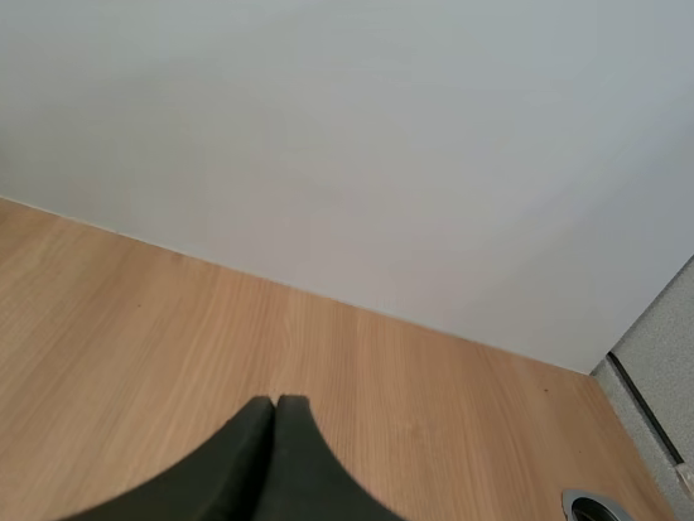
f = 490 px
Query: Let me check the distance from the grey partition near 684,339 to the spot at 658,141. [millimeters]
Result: 217 millimeters
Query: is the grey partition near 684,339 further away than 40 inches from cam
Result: no
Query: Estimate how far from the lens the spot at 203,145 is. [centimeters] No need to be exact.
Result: 48 centimeters
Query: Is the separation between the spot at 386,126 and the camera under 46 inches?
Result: yes
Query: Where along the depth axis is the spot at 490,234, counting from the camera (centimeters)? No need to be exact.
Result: 53 centimeters
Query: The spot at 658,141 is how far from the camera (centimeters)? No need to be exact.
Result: 47 centimeters
